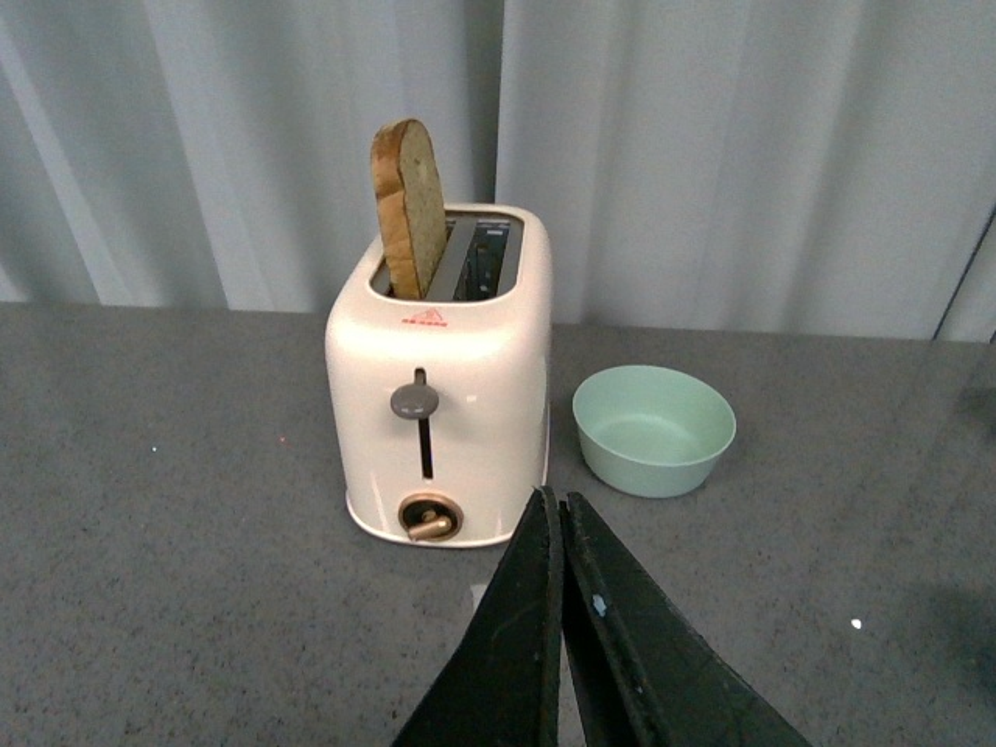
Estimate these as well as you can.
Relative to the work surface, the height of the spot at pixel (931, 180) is 7 inches.
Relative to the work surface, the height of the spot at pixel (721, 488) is 0 inches.
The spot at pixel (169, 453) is 0 inches above the work surface.
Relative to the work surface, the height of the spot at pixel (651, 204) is 5 inches.
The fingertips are 10 inches off the work surface.
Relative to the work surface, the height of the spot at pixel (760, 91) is 9 inches.
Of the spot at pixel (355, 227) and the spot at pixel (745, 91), the spot at pixel (355, 227) is lower.
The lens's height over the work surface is 12 inches.
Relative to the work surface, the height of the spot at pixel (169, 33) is 11 inches.
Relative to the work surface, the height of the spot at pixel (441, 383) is 6 inches.
